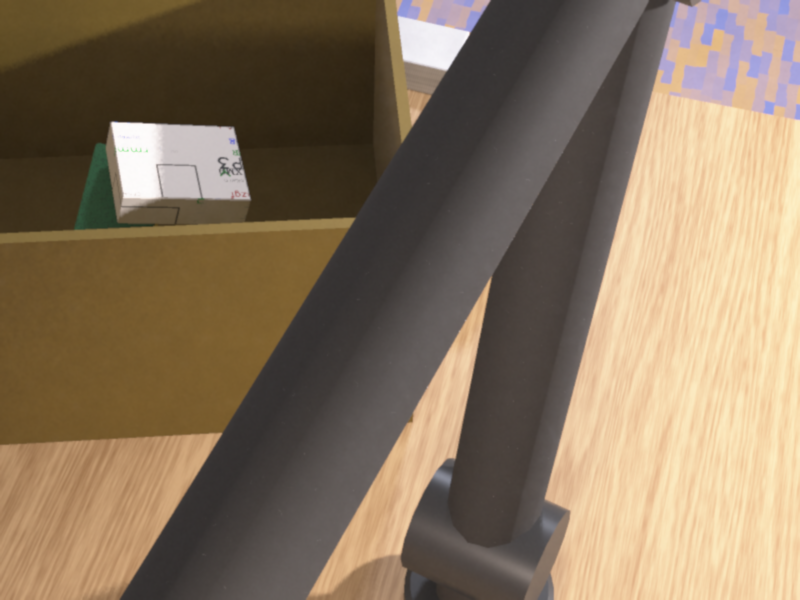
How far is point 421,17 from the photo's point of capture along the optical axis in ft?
8.487

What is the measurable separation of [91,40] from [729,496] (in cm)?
60.3

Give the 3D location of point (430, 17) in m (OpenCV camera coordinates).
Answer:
(0.053, -0.488, 2.588)

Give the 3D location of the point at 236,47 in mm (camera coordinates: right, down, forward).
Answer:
(-131, -203, 1201)

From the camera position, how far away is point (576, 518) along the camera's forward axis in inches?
42.07

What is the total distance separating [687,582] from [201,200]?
1.416 ft

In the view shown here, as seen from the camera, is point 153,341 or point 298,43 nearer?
point 153,341

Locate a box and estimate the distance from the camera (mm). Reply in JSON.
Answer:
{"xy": [176, 174], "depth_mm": 1064}

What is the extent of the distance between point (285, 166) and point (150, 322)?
1.031 ft

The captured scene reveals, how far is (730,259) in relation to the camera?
4.031 ft

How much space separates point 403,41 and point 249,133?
0.170m

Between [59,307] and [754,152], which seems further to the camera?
[754,152]

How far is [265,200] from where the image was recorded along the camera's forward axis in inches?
49.31

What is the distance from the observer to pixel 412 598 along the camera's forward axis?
0.986 metres

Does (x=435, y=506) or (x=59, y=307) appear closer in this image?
(x=435, y=506)

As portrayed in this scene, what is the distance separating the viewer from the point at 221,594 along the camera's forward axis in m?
0.516

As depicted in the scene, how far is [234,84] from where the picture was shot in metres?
1.232

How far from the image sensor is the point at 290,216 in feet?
4.074
